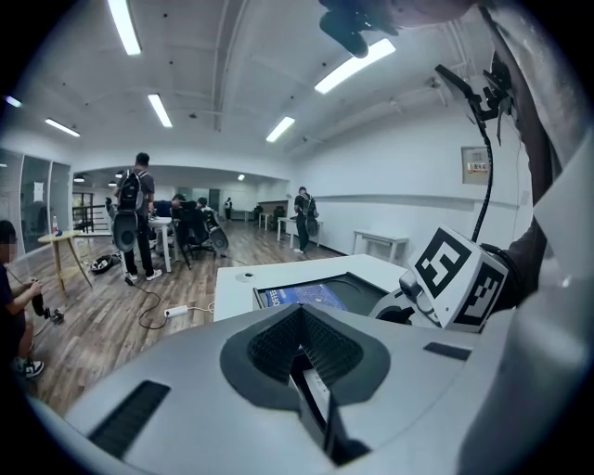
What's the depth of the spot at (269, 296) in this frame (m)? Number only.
0.23
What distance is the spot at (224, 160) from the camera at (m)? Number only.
3.69
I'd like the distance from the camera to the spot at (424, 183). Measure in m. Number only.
1.75
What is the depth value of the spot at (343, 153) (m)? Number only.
3.07
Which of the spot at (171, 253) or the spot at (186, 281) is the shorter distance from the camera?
spot at (186, 281)
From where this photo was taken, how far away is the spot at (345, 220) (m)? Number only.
3.25
